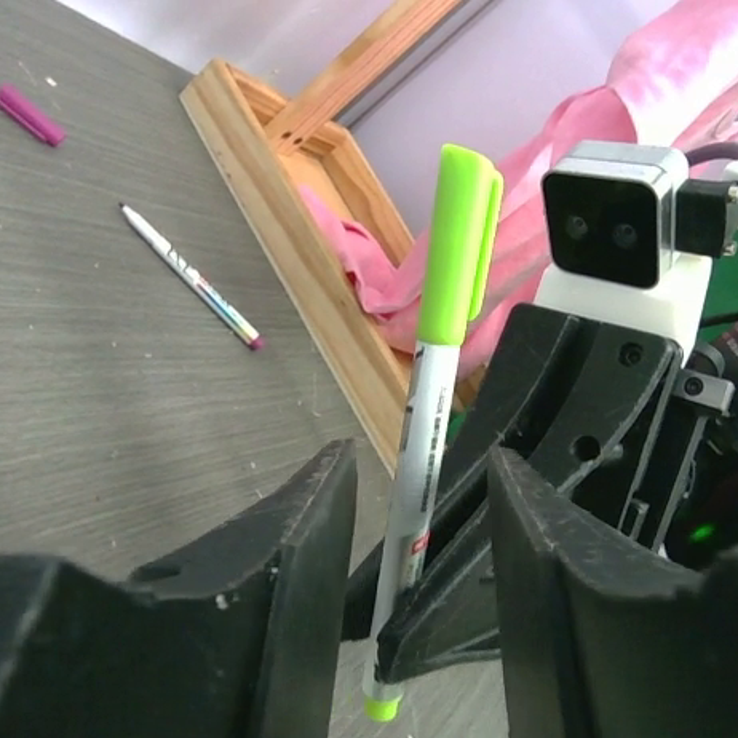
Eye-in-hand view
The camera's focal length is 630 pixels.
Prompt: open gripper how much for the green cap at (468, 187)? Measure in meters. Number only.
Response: 0.014

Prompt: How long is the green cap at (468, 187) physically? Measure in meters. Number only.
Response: 0.040

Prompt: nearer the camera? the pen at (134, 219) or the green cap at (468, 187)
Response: green cap

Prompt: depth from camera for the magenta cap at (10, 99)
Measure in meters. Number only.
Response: 0.378

